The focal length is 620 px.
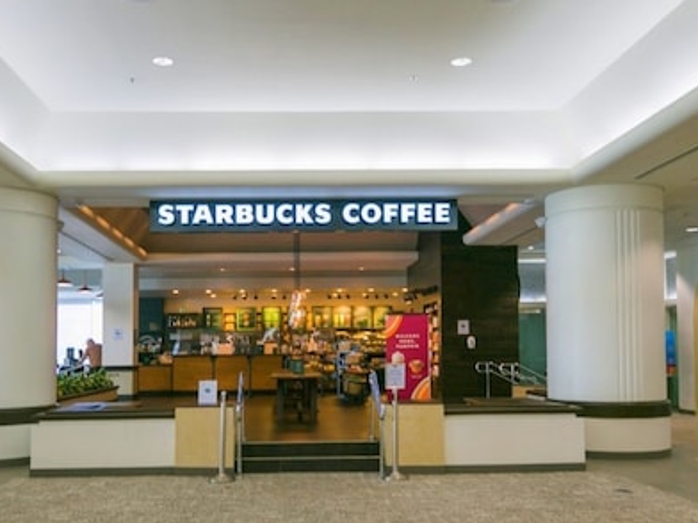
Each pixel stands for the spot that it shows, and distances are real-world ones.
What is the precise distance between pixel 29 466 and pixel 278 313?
12.0 meters

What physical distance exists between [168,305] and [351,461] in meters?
13.5

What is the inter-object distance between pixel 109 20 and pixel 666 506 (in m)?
6.86

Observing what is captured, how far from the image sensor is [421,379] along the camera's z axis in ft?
39.4

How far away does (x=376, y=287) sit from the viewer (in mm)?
18190

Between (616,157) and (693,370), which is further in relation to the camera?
(693,370)

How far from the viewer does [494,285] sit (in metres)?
13.9

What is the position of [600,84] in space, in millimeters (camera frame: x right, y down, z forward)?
(2761, -1939, 7372)

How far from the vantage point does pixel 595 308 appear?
8335 mm

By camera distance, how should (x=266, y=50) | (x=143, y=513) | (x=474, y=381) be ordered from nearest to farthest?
(x=143, y=513) < (x=266, y=50) < (x=474, y=381)

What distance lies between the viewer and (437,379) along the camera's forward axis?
1372cm

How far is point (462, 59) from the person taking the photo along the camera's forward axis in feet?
22.7

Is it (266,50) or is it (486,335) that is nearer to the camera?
(266,50)

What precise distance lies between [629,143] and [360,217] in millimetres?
3015

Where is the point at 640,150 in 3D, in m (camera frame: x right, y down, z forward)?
(3.07, -1.16, 7.06)

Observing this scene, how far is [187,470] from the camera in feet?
23.2

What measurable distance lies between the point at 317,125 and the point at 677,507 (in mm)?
5595

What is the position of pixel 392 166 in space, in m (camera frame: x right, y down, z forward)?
(0.52, -1.17, 7.99)

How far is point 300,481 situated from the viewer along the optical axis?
22.5 feet

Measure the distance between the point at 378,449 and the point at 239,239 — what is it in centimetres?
890

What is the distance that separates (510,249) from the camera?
14203mm

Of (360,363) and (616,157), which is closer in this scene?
(616,157)

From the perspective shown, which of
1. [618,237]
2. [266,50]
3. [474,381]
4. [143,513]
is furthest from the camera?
[474,381]
